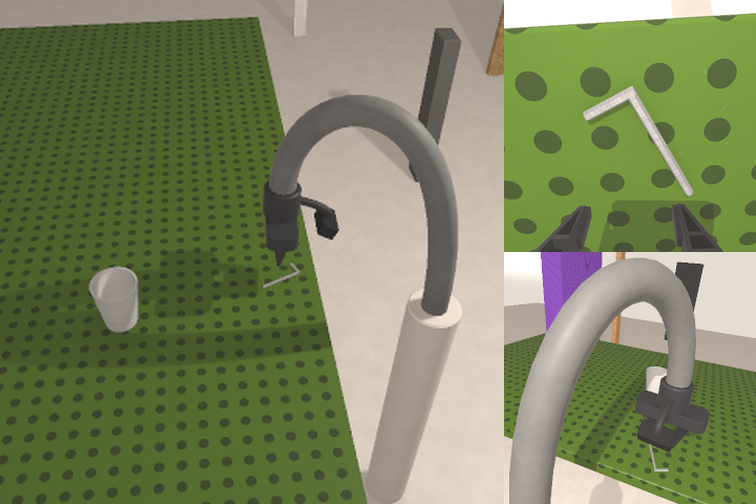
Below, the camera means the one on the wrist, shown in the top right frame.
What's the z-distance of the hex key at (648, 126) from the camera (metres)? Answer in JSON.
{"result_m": 0.12}

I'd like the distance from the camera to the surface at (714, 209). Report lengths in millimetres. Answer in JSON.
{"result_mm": 148}

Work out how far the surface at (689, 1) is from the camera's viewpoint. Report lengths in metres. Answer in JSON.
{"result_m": 0.62}

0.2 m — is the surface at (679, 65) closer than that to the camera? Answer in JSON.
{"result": true}

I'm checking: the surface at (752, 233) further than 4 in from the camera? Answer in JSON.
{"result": true}

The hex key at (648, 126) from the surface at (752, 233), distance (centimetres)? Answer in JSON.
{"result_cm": 12}

